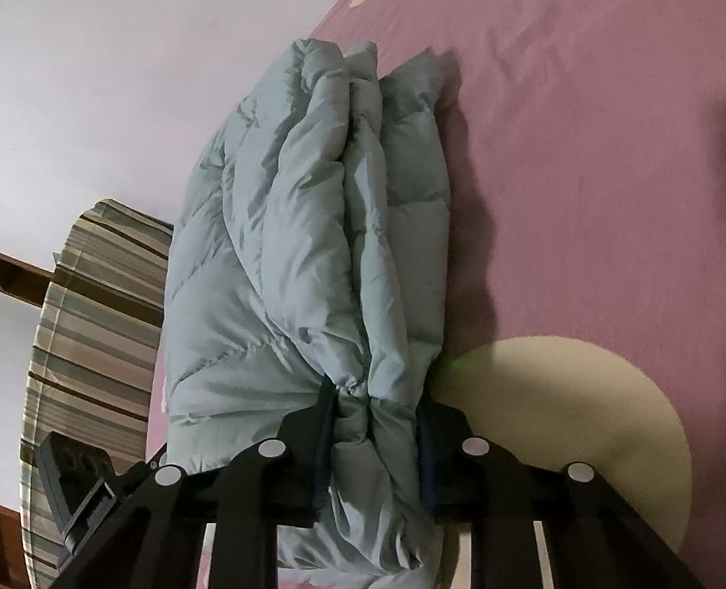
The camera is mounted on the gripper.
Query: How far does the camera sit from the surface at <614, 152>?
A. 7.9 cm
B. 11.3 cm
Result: A.
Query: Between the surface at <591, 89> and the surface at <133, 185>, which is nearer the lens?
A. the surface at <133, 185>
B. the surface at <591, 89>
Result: B.
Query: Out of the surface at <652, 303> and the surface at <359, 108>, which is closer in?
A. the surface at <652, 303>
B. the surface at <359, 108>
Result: A.
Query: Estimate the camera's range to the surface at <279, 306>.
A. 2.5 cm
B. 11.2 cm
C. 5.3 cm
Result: B.
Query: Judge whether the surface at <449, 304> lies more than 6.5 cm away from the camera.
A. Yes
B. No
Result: A.
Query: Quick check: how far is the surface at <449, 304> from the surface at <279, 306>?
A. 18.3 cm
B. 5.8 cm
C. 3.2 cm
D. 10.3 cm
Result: B.
